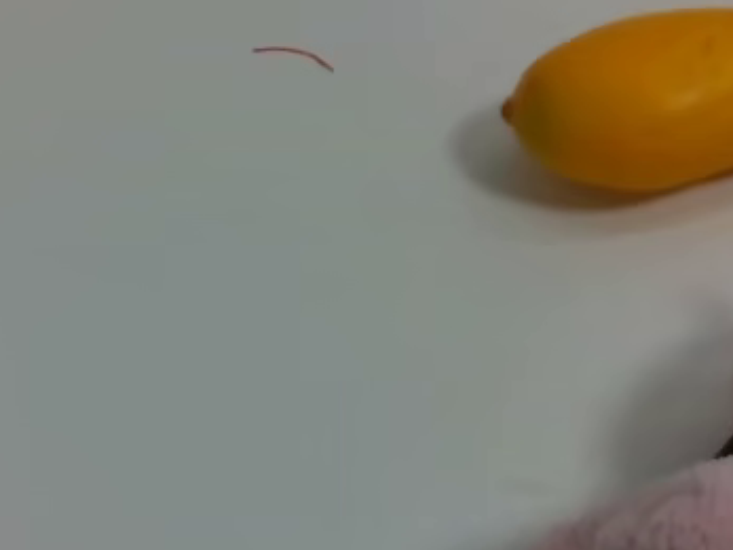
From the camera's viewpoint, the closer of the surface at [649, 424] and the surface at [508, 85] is the surface at [649, 424].
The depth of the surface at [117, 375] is 429 mm.
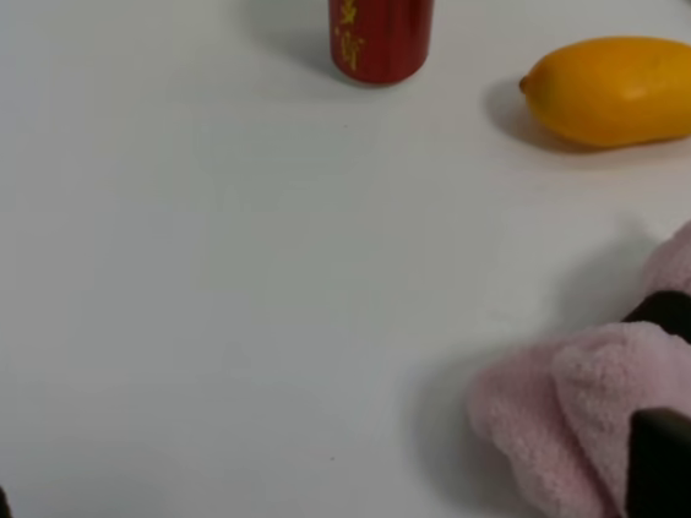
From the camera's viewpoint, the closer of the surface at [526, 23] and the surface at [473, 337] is the surface at [473, 337].
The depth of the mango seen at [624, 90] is 387 mm.
